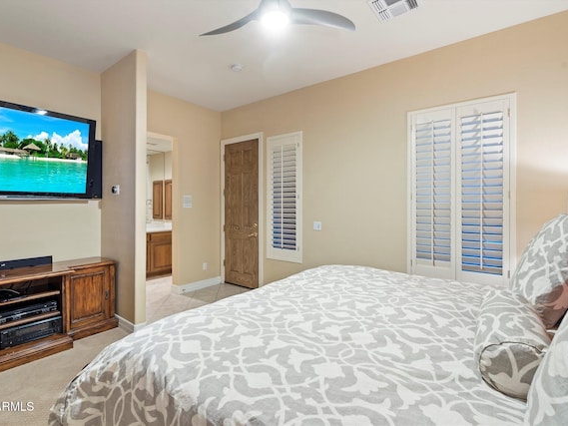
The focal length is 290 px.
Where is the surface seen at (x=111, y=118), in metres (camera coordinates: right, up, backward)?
(-1.95, 1.07, -3.25)

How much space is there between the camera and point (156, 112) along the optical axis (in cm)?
400

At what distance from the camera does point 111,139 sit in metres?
3.24

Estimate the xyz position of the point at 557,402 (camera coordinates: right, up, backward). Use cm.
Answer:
(56, -39, -60)

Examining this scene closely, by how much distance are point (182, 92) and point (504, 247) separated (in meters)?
4.18

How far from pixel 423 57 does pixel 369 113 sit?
2.38ft

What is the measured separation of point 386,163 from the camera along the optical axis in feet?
10.5

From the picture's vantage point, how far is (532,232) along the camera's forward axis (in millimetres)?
2467

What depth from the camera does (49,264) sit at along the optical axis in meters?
2.87

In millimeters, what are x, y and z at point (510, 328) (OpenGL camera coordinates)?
(732, -375, -943)

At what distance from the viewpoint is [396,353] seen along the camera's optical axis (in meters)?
1.06

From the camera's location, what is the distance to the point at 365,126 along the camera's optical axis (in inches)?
132

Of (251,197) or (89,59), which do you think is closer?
(89,59)

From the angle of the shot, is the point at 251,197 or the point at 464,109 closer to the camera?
the point at 464,109

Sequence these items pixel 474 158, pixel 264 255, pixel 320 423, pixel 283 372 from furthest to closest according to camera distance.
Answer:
pixel 264 255
pixel 474 158
pixel 283 372
pixel 320 423

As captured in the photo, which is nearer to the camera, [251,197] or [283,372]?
[283,372]

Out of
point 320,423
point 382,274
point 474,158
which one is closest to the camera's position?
point 320,423

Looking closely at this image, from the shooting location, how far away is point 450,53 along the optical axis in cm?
284

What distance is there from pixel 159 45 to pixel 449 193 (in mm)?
3184

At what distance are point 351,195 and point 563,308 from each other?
2.42 meters

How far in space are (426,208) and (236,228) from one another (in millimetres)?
2841

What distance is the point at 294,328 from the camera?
1.26 metres

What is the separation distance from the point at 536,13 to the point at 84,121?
14.2 feet
